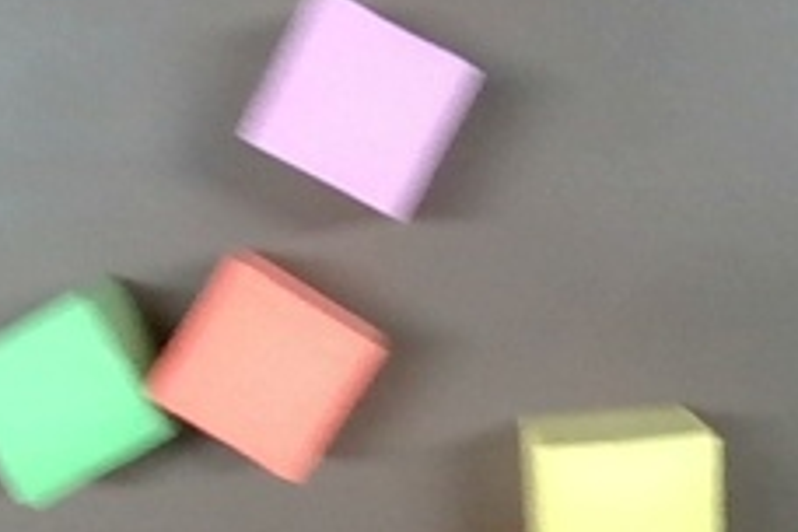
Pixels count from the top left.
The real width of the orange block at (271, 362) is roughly 0.066 metres.
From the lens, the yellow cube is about 0.488 metres away.
